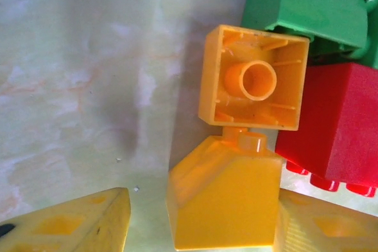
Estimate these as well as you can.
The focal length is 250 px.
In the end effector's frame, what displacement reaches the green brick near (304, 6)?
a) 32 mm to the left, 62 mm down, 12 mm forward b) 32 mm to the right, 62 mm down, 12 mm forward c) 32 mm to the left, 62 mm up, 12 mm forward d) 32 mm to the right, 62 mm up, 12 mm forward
d
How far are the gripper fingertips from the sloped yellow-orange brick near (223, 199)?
20 mm
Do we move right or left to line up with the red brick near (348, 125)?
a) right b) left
a
